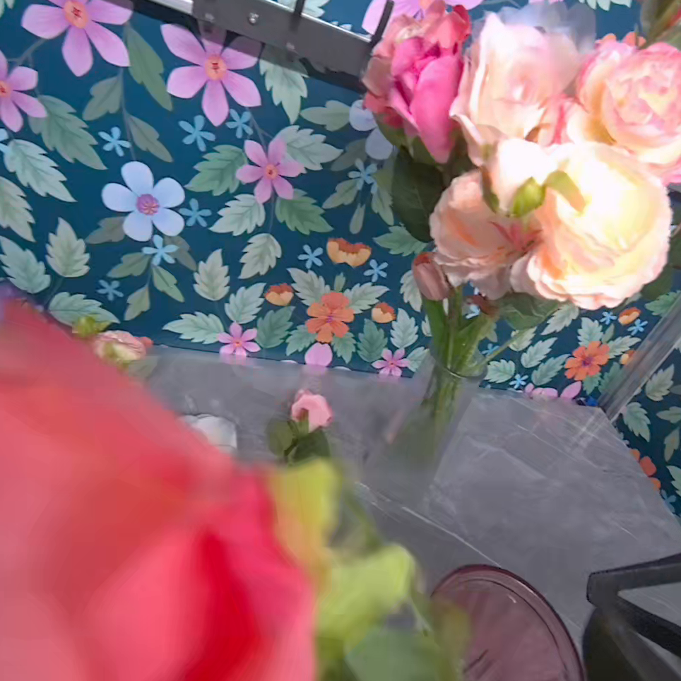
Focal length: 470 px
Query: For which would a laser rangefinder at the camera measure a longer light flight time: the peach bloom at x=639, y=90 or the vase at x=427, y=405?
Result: The vase
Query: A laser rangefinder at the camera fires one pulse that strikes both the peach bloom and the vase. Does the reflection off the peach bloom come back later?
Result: No
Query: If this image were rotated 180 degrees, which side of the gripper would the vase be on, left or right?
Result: Left
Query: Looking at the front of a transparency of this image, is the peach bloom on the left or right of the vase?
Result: Right
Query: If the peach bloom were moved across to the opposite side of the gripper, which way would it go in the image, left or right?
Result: Left
